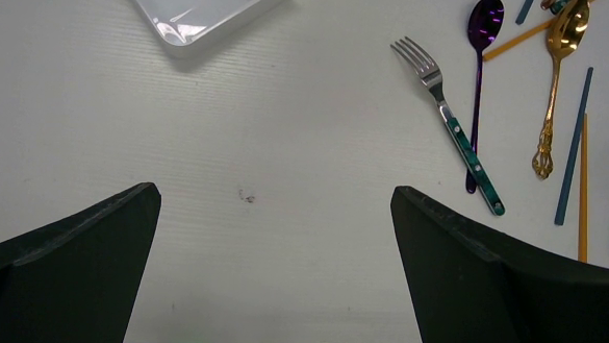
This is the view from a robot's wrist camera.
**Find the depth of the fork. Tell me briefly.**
422 mm.

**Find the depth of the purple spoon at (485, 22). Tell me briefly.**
419 mm.

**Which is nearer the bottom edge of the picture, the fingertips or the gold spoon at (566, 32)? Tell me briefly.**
The fingertips are closer to the bottom edge than the gold spoon at (566, 32).

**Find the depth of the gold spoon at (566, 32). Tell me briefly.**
437 mm.

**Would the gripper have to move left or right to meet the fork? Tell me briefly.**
Looks like right.

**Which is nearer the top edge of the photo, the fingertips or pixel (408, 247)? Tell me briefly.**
The fingertips are nearer the top of the photo than pixel (408, 247).

